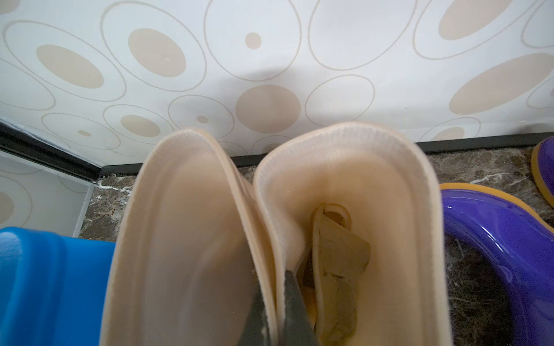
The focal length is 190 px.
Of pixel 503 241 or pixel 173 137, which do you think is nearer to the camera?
pixel 173 137

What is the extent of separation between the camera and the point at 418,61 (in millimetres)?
239

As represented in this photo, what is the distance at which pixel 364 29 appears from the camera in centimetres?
20.3

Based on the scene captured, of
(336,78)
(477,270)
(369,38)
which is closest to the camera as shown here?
(369,38)

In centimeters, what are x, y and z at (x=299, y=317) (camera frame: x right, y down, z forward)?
(0.9, 4.6, 6.6)

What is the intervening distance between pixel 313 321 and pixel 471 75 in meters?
0.347

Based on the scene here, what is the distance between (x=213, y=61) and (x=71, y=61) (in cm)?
16.5

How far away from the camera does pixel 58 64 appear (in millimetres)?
228

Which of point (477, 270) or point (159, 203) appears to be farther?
point (477, 270)

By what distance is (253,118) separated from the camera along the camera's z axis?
32.6 cm

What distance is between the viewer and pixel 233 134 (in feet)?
1.189

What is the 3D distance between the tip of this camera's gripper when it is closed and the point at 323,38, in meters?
0.226

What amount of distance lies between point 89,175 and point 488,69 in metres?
0.739

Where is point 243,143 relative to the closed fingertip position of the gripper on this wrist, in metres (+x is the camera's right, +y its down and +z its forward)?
(-0.062, -0.105, 0.292)

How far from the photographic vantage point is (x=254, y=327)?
0.205ft

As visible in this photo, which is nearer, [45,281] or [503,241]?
[45,281]

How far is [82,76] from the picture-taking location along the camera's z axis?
24.4cm

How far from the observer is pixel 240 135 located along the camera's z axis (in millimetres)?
365

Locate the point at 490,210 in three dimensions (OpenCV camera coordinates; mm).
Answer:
(260, 42, 233)

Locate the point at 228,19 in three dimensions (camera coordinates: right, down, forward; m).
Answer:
(-0.046, -0.142, 0.192)

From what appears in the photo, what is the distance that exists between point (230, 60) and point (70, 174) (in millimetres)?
453

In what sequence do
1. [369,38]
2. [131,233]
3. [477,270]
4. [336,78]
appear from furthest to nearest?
[477,270], [336,78], [369,38], [131,233]

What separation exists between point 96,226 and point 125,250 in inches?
16.86

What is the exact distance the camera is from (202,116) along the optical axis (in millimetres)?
319

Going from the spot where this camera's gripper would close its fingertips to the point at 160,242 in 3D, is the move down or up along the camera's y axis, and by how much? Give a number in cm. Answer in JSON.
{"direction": "up", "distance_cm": 1.8}

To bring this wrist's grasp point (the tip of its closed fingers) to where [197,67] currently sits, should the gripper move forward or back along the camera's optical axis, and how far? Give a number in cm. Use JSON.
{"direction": "forward", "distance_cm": 14.4}

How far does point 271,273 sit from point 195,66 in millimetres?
246
